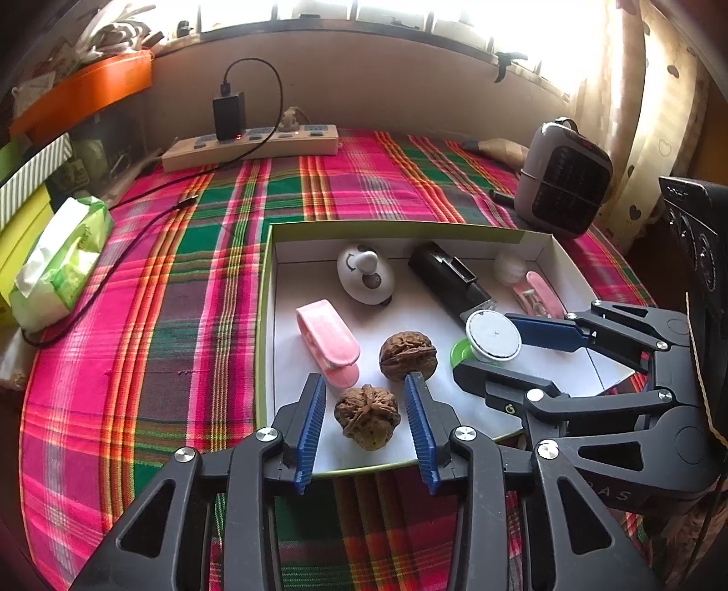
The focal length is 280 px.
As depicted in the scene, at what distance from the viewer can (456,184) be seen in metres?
0.33

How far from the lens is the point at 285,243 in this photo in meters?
0.18

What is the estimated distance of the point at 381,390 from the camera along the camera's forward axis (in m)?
0.12

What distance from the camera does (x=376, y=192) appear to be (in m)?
0.28

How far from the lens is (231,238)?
0.686 ft

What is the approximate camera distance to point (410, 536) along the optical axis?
10.0 cm

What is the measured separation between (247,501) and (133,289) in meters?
0.20

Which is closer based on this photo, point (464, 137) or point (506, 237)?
point (506, 237)

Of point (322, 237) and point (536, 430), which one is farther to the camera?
point (322, 237)

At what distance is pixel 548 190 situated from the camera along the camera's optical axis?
0.24 meters

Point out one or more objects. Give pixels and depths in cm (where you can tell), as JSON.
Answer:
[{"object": "small grey heater", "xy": [564, 180], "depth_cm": 22.8}, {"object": "plaid cloth", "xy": [364, 182], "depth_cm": 28.5}, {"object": "beige power strip", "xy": [249, 142], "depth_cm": 29.8}, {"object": "black charger", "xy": [229, 115], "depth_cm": 27.6}, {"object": "dark cable", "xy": [138, 237]}, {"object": "heart-patterned curtain", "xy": [646, 114]}]

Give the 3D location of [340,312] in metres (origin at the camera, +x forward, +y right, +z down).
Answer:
(0.175, -0.015, 0.002)

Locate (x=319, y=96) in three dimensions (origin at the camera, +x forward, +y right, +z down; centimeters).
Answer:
(38.8, -7.9, -37.8)

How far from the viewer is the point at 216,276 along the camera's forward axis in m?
0.18

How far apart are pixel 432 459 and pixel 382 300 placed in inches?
4.58

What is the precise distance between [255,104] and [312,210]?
336 mm

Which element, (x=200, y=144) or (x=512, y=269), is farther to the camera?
(x=200, y=144)

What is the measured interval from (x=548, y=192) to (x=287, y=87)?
444 mm
